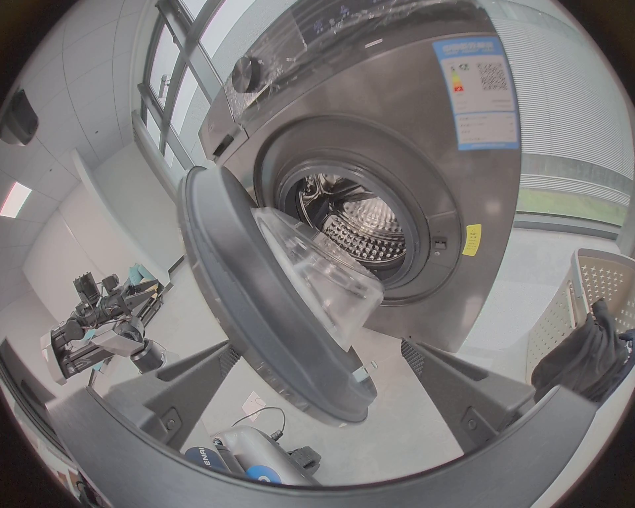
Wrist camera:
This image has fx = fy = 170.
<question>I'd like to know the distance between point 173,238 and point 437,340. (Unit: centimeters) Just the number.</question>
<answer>378.9</answer>
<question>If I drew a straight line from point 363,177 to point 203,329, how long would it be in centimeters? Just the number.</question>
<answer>155.5</answer>
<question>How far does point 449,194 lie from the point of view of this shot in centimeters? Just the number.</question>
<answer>16.8</answer>
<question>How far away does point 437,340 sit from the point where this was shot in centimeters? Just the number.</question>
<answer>41.3</answer>
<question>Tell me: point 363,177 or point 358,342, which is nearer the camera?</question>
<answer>point 363,177</answer>
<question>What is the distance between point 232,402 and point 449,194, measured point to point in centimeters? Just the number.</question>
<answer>101.9</answer>
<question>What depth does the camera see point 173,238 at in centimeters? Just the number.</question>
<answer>260.8</answer>
